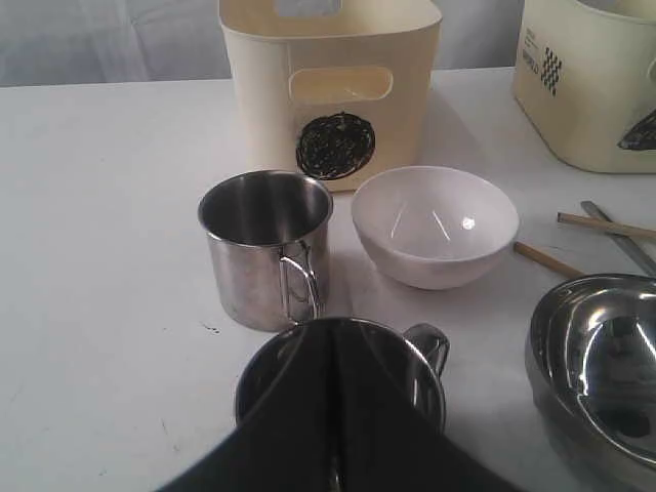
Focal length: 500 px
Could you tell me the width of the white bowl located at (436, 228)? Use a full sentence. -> The physical width of the white bowl located at (436, 228) comes out to 4.2 inches.
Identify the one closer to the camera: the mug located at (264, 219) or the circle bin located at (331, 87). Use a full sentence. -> Comparing the mug located at (264, 219) and the circle bin located at (331, 87), the smaller distance from the camera belongs to the mug.
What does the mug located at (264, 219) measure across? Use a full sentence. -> To fit around the mug located at (264, 219), the fingers should spread 2.8 inches.
